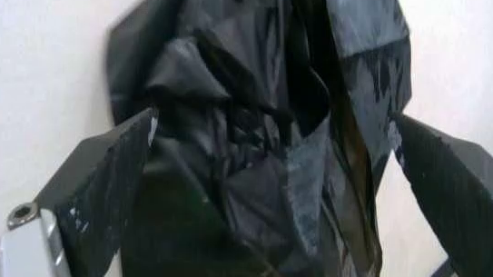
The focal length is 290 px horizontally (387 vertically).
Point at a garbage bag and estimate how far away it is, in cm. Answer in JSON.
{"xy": [300, 212], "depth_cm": 21.1}
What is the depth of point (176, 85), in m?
0.25
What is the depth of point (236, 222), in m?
0.25
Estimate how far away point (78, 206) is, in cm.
7.4
